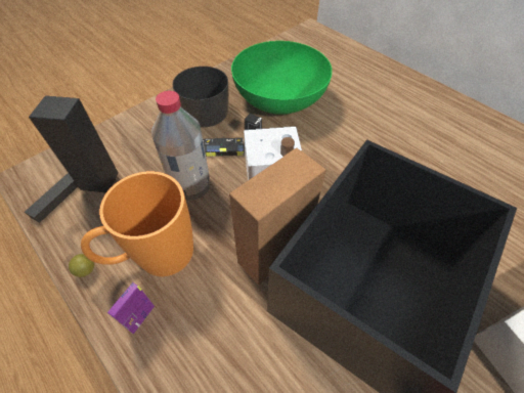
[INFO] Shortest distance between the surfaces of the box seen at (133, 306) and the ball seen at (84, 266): 95 millimetres
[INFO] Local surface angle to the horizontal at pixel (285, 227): 90 deg
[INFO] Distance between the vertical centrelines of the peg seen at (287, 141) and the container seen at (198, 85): 239 millimetres
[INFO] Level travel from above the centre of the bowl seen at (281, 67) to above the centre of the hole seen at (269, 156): 231 millimetres
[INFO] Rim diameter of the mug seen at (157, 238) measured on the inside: 92 millimetres
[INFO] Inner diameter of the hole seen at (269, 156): 16 millimetres
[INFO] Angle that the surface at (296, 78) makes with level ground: 40 deg
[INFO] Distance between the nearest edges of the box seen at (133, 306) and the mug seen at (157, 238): 31 millimetres
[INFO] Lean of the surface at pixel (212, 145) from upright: 89 deg
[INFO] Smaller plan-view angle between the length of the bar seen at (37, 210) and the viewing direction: 27 deg
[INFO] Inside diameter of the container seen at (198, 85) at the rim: 104 millimetres
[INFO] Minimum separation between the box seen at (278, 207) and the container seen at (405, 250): 9 millimetres
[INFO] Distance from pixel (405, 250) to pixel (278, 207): 259 millimetres
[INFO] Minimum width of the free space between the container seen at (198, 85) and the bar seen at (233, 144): 42 millimetres
